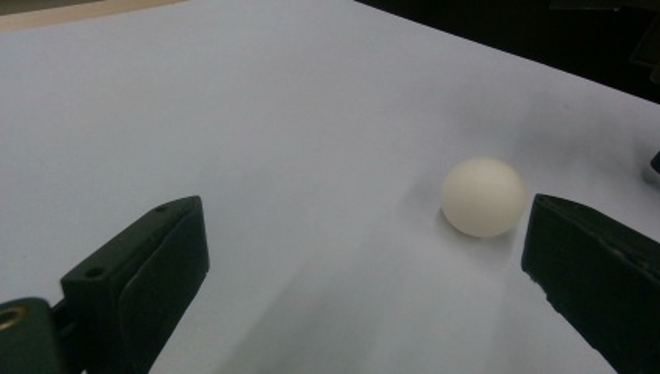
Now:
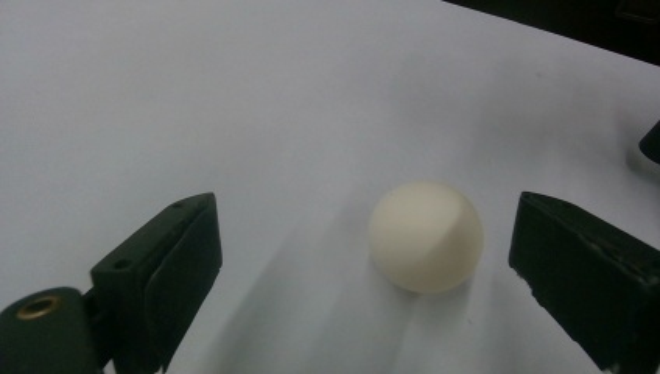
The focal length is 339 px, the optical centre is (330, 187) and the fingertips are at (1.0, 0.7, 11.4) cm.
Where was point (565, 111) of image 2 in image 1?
[589, 135]
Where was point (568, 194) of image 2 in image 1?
[594, 198]
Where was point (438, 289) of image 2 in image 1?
[493, 233]
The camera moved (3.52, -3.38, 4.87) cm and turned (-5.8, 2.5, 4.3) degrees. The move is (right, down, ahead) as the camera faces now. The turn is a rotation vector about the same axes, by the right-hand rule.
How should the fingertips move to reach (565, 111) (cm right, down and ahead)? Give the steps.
Match in image 1: (589, 135)
Lens distortion: small
Without the rotation = (589, 135) rotated by (5.8, -2.5, -4.3) degrees = (566, 83)
Disparity in y = 83 - 111 = -28 px
Pixels from centre = 83 - 187 = -104 px
Depth = (focal length * move down - pixels from centre * move ahead) / disparity = (339 * (-3.38) - (-104) * 4.87) / (-28) = (-1145.82 - (-506.48)) / (-28) = -639.34 / (-28) = 22.8 cm
Right of the camera: about 16.1 cm
Down from the camera: about -5.2 cm
Offset = (right, down, depth) - fingertips = (16.1, -5.2, 22.8) - (1.0, 0.7, 11.4) = (15.1, -5.9, 11.4) cm
Between the fingers? no
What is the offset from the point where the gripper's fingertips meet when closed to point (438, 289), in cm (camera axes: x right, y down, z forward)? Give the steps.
Match in image 1: (493, 233)
Lens distortion: small
Without the rotation = (493, 233) rotated by (5.8, -2.5, -4.3) degrees = (476, 186)
Disparity in y = 186 - 289 = -103 px
Pixels from centre = 186 - 187 = -1 px
Depth = (focal length * move down - pixels from centre * move ahead) / disparity = (339 * (-3.38) - (-1) * 4.87) / (-103) = (-1145.82 - (-4.87)) / (-103) = -1140.95 / (-103) = 11.1 cm
Right of the camera = (x - centre x) * depth / focal length = (438 - 330) * 11.1 / 339 = 3.5 cm
Down from the camera = (y - centre y) * depth / focal length = (289 - 187) * 11.1 / 339 = 3.3 cm
Offset = (right, down, depth) - fingertips = (3.5, 3.3, 11.1) - (1.0, 0.7, 11.4) = (2.5, 2.6, -0.3) cm
Between the fingers? no
